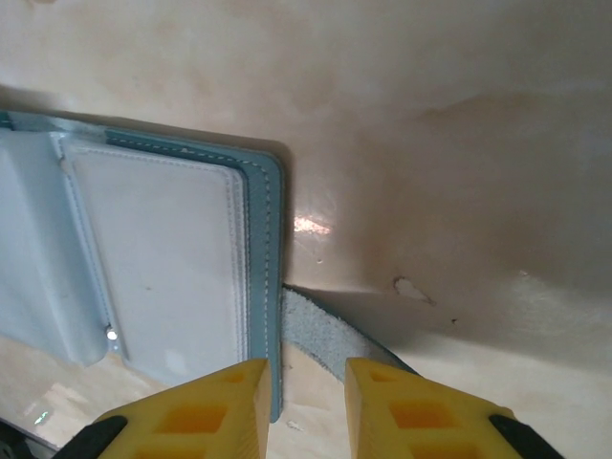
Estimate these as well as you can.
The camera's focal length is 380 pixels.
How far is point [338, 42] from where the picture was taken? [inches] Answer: 3 in
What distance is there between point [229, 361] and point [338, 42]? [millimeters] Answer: 103 mm
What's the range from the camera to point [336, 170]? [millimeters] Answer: 92 mm
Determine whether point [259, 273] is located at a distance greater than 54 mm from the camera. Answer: yes
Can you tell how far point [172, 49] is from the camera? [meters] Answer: 0.09 m
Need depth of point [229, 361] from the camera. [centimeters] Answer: 13 cm
